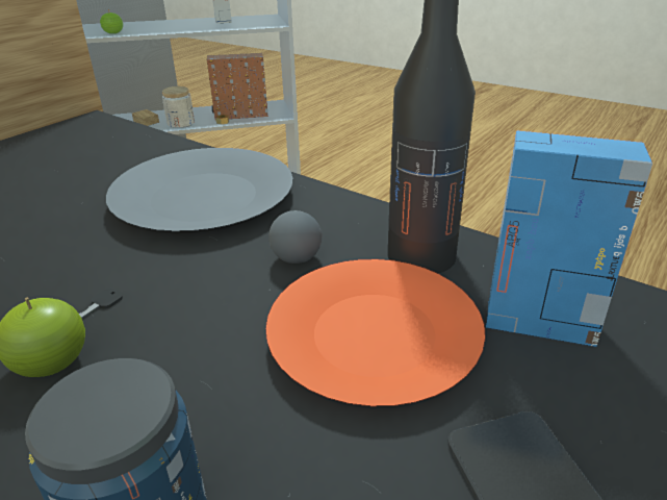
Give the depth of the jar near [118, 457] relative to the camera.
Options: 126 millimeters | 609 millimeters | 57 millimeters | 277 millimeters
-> 277 millimeters
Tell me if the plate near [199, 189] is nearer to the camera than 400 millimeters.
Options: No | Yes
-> No
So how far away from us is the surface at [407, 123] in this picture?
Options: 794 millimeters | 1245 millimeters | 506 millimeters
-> 506 millimeters
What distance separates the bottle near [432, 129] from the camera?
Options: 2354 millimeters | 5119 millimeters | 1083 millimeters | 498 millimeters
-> 498 millimeters
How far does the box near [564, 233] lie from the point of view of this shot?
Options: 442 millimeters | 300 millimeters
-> 442 millimeters
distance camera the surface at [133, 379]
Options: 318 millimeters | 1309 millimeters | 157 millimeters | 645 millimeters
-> 318 millimeters
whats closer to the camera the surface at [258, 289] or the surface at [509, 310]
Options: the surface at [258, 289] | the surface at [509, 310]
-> the surface at [509, 310]
